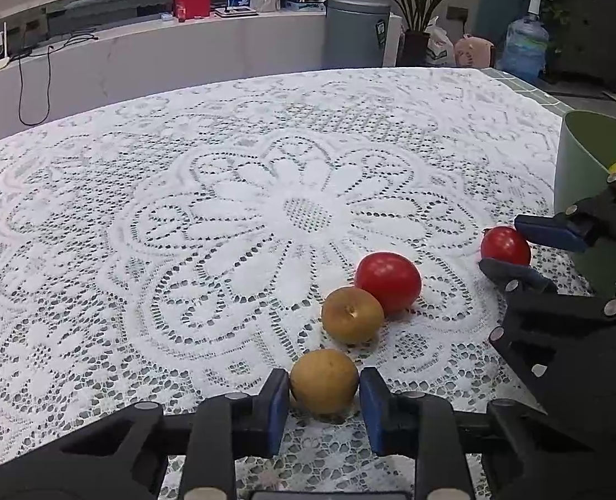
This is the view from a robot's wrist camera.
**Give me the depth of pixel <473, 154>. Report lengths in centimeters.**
35.3

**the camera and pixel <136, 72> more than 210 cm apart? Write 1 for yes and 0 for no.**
0

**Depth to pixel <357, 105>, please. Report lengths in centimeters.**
42.4

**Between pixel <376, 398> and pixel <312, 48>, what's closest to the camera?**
pixel <376, 398>

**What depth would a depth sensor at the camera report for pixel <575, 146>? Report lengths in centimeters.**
19.9

